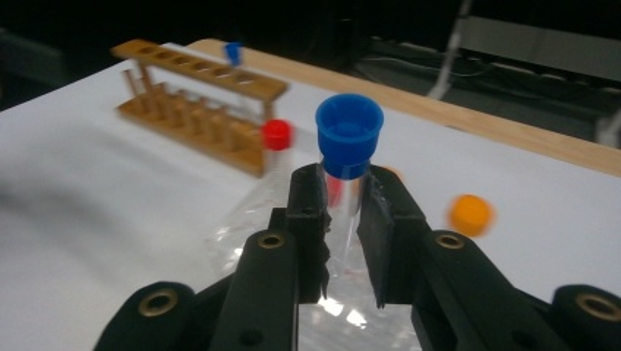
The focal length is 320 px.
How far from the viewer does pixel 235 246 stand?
205 millimetres

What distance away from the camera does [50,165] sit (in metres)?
0.36

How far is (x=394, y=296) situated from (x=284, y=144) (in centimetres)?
13.6

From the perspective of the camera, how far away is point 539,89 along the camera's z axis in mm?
1757

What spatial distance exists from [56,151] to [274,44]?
56.66 inches

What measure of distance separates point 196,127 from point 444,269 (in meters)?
0.36

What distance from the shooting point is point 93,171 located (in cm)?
35.5

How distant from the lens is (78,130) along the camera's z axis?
0.41 m

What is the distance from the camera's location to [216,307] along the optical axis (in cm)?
6.3

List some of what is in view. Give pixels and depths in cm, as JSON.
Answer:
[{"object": "blue-capped test tube", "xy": [349, 135], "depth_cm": 7.3}]

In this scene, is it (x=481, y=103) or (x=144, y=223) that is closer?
(x=144, y=223)

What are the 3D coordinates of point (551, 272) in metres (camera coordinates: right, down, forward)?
(0.206, 0.083, 0.269)

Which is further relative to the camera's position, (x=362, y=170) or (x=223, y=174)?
(x=223, y=174)

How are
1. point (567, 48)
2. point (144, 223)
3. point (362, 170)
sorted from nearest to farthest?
point (362, 170), point (144, 223), point (567, 48)

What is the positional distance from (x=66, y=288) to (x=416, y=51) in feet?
7.42

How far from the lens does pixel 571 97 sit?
5.569 ft

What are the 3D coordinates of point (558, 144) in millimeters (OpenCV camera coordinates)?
(340, -42, 431)

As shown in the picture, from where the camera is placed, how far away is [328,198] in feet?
0.29
